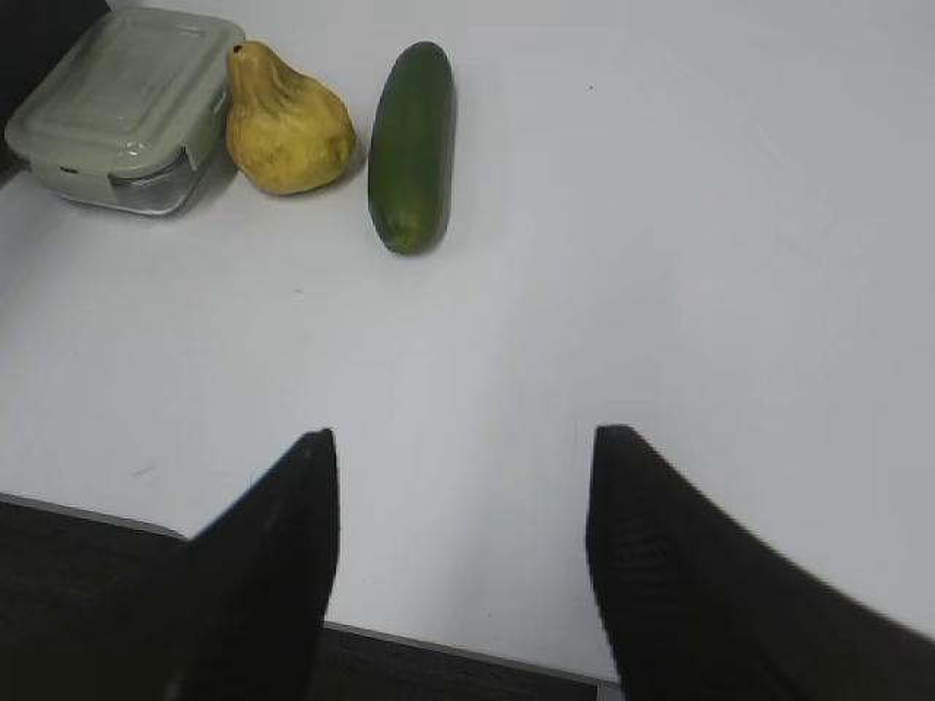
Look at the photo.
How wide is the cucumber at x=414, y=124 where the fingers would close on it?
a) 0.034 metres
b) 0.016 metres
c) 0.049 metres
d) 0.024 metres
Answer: c
